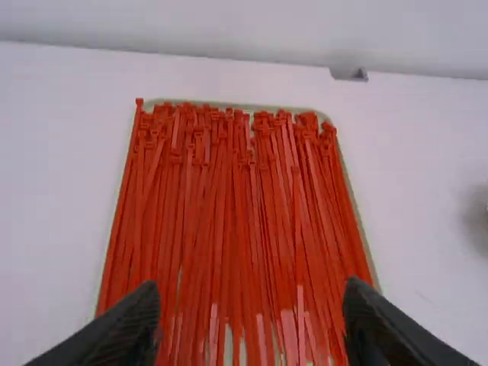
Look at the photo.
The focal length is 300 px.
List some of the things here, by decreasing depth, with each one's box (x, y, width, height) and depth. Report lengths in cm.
- red cable tie: [243, 114, 8, 37]; 40.0 cm
- red cable tie: [143, 135, 23, 72]; 33.4 cm
- red cable tie: [332, 134, 41, 150]; 33.0 cm
- red cable tie: [287, 116, 43, 215]; 31.4 cm
- red cable tie: [141, 133, 20, 148]; 30.4 cm
- red cable tie: [257, 130, 36, 232]; 28.1 cm
- red cable tie: [158, 106, 33, 239]; 27.8 cm
- red cable tie: [302, 133, 42, 199]; 27.7 cm
- red cable tie: [250, 161, 24, 204]; 26.5 cm
- red cable tie: [129, 130, 18, 162]; 26.3 cm
- red cable tie: [107, 165, 29, 143]; 25.9 cm
- red cable tie: [209, 150, 20, 214]; 25.8 cm
- red cable tie: [178, 143, 45, 215]; 25.1 cm

